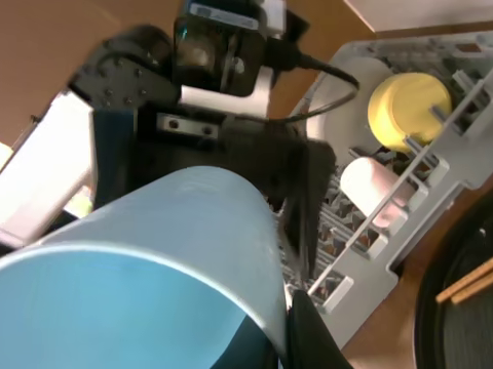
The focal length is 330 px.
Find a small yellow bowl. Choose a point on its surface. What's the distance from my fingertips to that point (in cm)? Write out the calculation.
Where the fingertips would meet: at (281, 306), depth: about 9.5 cm
Small yellow bowl: at (409, 103), depth: about 45.8 cm
Ahead = object depth - fingertip depth = 45.8 - 9.5 = 36.3 cm
Right of the fingertips: about 17.4 cm
Down from the fingertips: about -14.7 cm
Straight-line distance = sqrt(ahead^2 + right^2 + down^2) = sqrt(36.3^2 + 17.4^2 + (-14.7)^2) = 42.9 cm
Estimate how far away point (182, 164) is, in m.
0.20
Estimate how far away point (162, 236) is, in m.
0.07
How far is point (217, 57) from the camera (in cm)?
17.1
